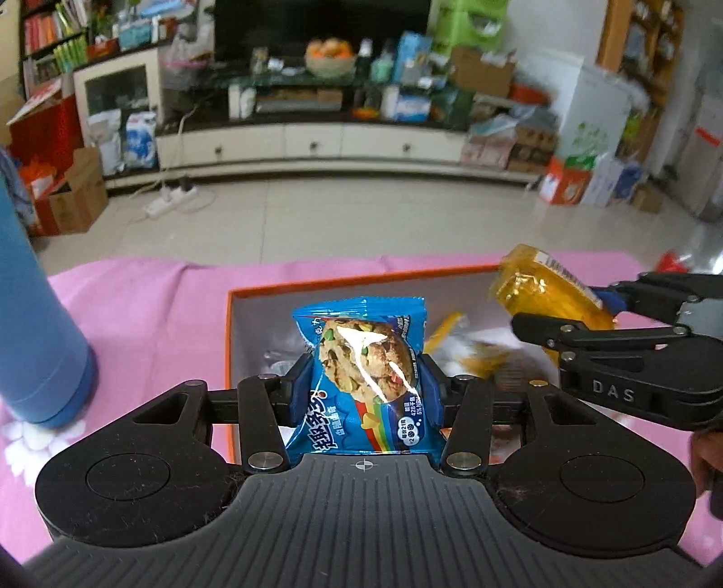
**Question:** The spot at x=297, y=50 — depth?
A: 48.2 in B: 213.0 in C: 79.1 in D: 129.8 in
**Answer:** A: 48.2 in

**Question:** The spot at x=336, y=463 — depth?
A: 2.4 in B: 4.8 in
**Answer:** A: 2.4 in

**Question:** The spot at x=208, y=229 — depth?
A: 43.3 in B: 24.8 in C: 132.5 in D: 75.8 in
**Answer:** A: 43.3 in

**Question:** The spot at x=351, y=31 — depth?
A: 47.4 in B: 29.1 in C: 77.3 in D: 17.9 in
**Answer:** A: 47.4 in

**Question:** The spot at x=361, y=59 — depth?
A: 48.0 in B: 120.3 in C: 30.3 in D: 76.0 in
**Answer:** A: 48.0 in

